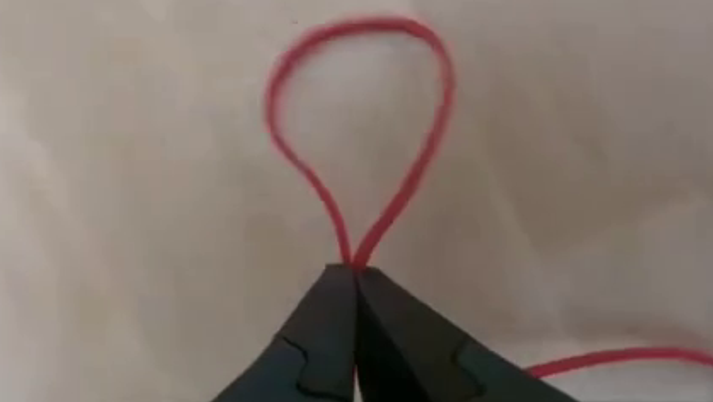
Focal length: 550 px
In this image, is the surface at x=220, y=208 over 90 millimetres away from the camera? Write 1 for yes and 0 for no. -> 1
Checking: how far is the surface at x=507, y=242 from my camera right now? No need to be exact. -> about 117 millimetres
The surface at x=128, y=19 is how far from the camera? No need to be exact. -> about 118 millimetres
